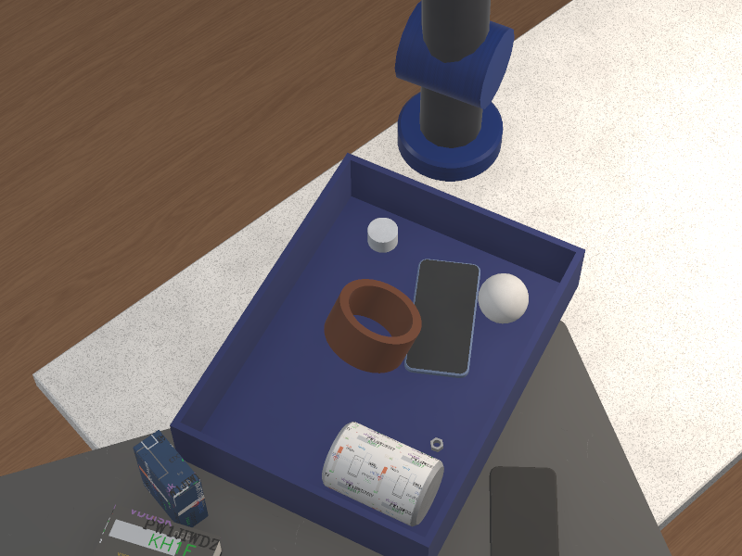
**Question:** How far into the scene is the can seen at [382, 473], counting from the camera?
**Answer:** The can seen at [382, 473] lies at roughly 5.2 ft from the camera.

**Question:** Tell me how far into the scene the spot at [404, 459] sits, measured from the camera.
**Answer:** From the viewpoint of this photo, the spot at [404, 459] is 5.3 ft away.

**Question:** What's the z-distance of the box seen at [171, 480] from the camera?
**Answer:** Measured from the camera, the box seen at [171, 480] is 5.2 ft away.

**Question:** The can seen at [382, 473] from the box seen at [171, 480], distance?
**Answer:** Between the can seen at [382, 473] and the box seen at [171, 480], the distance is 0.7 ft.

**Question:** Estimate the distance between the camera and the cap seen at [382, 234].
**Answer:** The depth of the cap seen at [382, 234] is 6.0 ft.

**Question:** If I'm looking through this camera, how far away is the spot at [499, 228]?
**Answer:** The estimated depth of the spot at [499, 228] from the camera is 5.8 ft.

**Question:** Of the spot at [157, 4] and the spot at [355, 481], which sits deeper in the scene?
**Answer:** Depth comparison of the spot at [157, 4] and the spot at [355, 481]: the farther is the spot at [157, 4].

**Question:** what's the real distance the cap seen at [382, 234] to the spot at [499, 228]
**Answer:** Going straight from the cap seen at [382, 234] to the spot at [499, 228] covers 0.5 ft.

